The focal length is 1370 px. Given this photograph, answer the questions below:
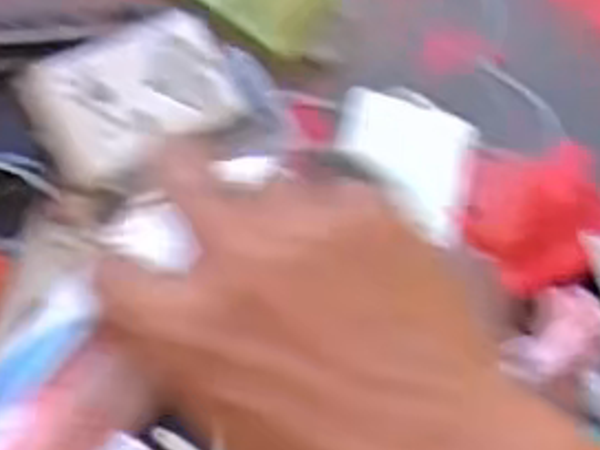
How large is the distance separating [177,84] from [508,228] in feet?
0.78

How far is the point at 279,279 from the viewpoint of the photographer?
1.078 ft

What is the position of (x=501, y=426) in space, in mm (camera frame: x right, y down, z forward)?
(45, 45, 317)

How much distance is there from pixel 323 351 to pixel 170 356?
0.134ft

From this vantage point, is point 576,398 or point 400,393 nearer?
point 400,393

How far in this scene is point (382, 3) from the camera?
3.348ft

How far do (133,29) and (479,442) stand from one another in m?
0.57

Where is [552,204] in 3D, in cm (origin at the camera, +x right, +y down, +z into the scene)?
(16.5, -1.4, 92.7)

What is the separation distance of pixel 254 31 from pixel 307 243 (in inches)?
24.34

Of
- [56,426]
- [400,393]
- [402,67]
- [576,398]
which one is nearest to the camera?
[400,393]

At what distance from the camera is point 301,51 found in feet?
3.11

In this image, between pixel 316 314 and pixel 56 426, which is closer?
pixel 316 314

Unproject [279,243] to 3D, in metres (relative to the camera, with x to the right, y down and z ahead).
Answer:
(-0.005, 0.005, 0.336)

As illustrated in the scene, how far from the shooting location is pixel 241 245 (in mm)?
337

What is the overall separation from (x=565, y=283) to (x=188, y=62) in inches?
10.86

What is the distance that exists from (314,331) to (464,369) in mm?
35

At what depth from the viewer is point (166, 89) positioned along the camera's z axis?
0.83m

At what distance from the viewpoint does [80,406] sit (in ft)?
1.20

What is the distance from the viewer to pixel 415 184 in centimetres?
89.1

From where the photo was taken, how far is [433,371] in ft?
1.05

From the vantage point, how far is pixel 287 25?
94.3 centimetres

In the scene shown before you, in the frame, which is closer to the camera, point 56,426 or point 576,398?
point 56,426

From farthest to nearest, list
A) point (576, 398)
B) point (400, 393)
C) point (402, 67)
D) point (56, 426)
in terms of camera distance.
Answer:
point (402, 67)
point (576, 398)
point (56, 426)
point (400, 393)
